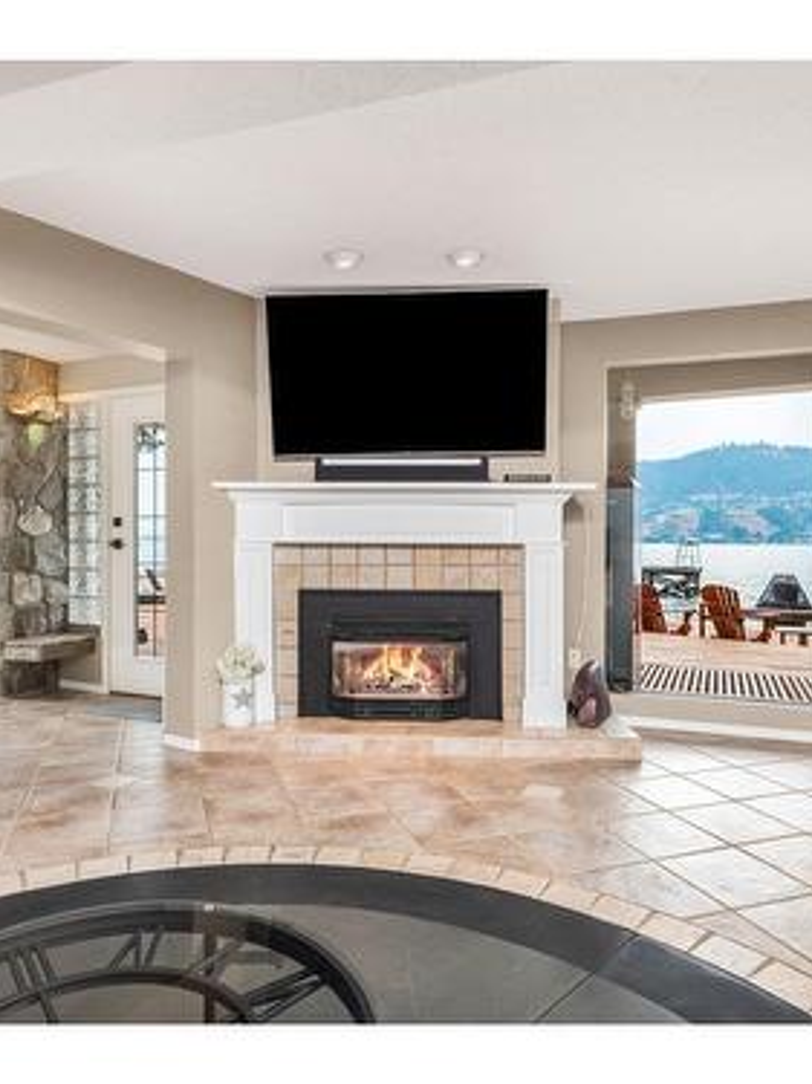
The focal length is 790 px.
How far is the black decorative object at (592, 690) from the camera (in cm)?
412.9
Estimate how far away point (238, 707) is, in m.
4.098
